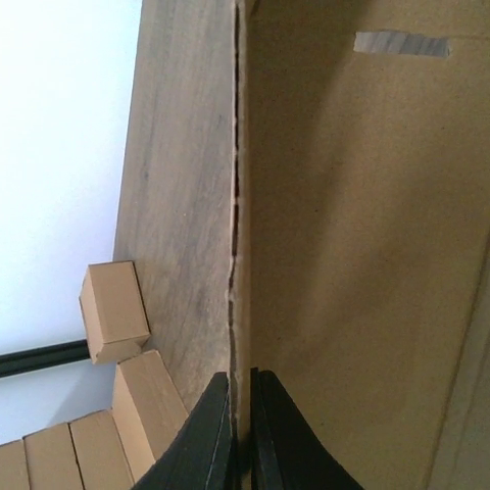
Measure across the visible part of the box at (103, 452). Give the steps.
True size ~ 5.1 cm
Endpoints: (78, 459), (121, 448)
Apparent size = sqrt((121 - 78)**2 + (459 - 448)**2) = 44 px
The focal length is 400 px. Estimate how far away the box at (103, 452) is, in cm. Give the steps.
Depth = focal length * true size / apparent size = 400 * 5.1 / 44 = 46.4 cm
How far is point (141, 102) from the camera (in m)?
0.491
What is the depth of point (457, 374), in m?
0.168
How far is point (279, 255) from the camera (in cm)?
14.2
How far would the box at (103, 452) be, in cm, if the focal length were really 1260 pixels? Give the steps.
Depth = focal length * true size / apparent size = 1260 * 5.1 / 44 = 146.0 cm
